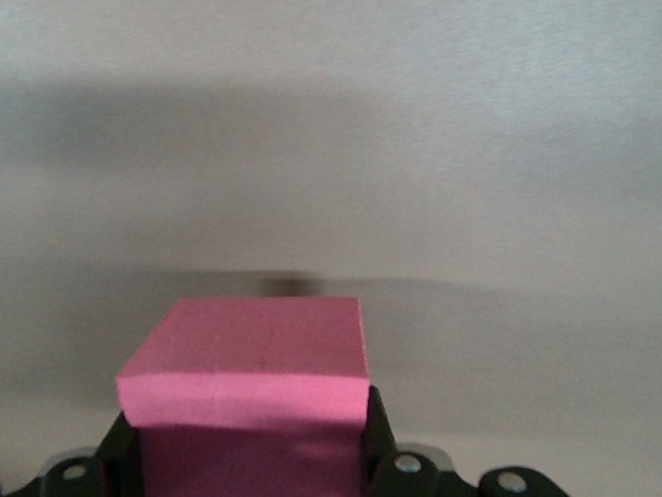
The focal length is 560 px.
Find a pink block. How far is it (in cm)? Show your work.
Pixel: (242, 391)
Edges: (131, 423), (362, 423)
Size in pixels = 362 - 131 = 231 px
Physical size ≈ 5.5 cm
Distance = focal length · physical size / size in pixels = 560 · 5.5 / 231 = 13.3 cm
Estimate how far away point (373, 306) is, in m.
0.220
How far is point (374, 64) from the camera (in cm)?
20.1
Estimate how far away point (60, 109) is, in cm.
21.0
